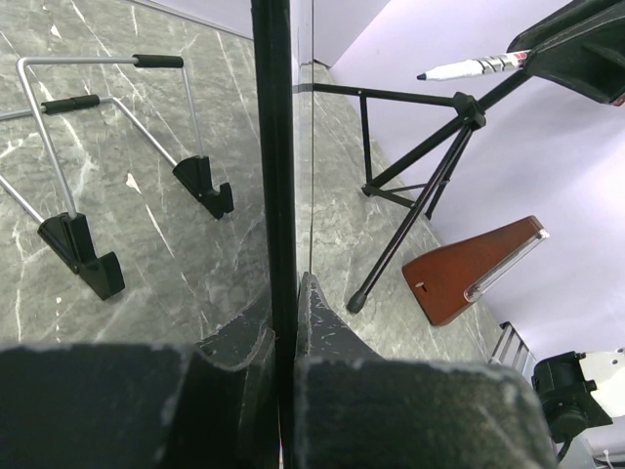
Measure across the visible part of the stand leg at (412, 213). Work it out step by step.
Physical size: about 30.3 cm
Opposite edges: (350, 312), (468, 126)
Size in pixels = sqrt((468 - 350)^2 + (312 - 126)^2) = 220 px
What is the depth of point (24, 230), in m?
0.280
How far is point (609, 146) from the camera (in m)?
0.651
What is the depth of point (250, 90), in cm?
60.6
